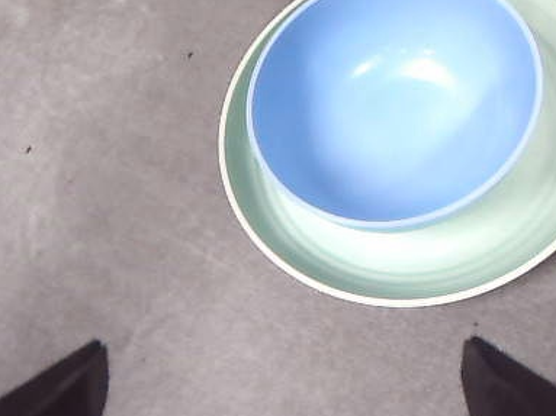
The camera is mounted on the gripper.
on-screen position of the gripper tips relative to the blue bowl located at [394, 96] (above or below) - Below.
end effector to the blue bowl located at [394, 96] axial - 26.8 cm.
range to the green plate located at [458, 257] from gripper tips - 21.7 cm.
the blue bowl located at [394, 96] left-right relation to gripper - Right.
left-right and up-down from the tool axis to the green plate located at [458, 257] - 8.5 cm right / 7.0 cm down.
